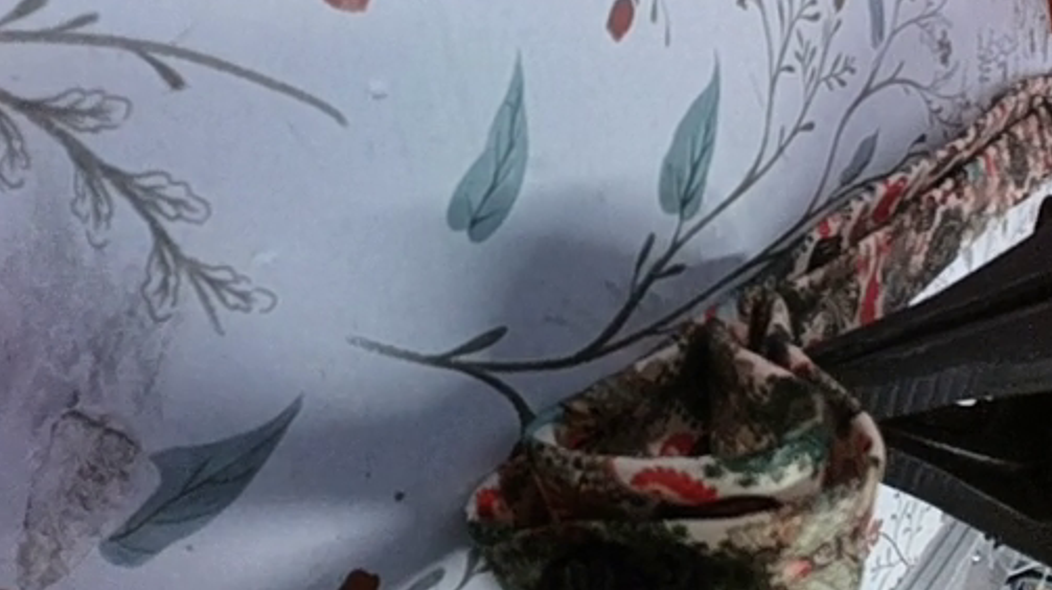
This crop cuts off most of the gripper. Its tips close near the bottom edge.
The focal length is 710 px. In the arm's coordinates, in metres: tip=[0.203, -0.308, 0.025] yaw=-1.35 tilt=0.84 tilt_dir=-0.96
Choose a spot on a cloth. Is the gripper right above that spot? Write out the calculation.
Cloth: pixel (749, 578)
Where the gripper would land: (589, 588)
Gap right in the picture ≈ 0.006 m
Gap up in the picture ≈ 0.011 m
Picture right, in the arm's axes = (cos(yaw), sin(yaw)) = (cos(-1.35), sin(-1.35)) = (0.219, -0.976)
Picture up, in the arm's axes = (-sin(yaw), cos(yaw)) = (0.976, 0.219)
Move = gap right × picture right + gap up × picture up = 0.006 × (0.219, -0.976) + 0.011 × (0.976, 0.219) = (0.012, -0.003) m
New position = tip + move = (0.203, -0.308) + (0.012, -0.003) = (0.215, -0.311) m
Length of the move = √(0.012² + (-0.003)²) = 0.012 m
Lined up (within 0.02 m)? 0.012 < 0.02, so yes
